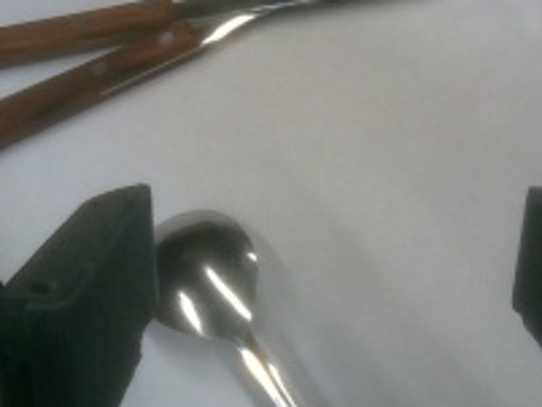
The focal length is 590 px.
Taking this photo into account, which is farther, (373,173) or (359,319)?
(373,173)

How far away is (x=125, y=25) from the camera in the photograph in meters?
0.222

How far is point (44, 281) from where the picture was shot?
7.1 cm

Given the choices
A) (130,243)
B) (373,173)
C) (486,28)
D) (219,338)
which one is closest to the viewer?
(130,243)

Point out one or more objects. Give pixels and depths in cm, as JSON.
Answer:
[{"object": "bowl", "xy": [208, 270], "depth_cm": 16.9}]

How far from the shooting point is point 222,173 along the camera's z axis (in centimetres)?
19.8

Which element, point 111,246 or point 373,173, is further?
point 373,173

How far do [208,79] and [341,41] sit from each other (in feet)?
0.170

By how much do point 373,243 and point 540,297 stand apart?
0.086m

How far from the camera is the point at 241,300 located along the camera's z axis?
167 mm

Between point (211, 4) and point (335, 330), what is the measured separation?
5.25 inches

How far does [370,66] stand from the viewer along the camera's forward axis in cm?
21.2

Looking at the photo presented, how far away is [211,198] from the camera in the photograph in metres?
0.194

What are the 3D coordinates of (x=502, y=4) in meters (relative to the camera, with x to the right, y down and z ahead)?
(0.088, -0.076, 0.218)

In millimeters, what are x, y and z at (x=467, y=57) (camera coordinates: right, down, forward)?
(71, -53, 209)

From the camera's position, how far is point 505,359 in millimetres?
159

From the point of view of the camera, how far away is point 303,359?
166 mm

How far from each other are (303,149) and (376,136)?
0.025 metres
